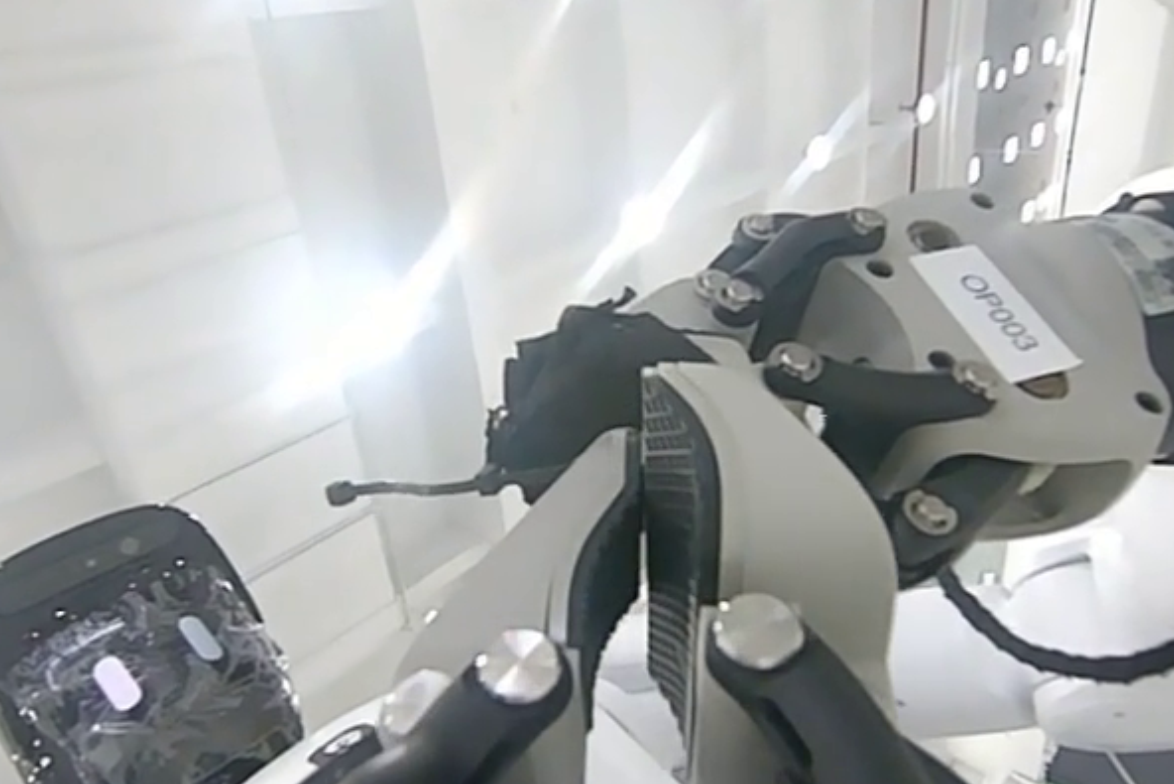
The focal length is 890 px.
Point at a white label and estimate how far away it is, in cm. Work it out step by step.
Pixel: (1018, 342)
Edges: (938, 250), (1047, 374)
Size in the image = sqrt((1047 - 938)^2 + (374 - 250)^2) = 165 px
Actual size ≈ 3.3 cm
Depth = focal length * actual size / size in the image = 890 * 3.3 / 165 = 17.8 cm
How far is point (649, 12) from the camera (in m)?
5.752
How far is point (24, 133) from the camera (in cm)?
412.2
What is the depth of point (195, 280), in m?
4.746
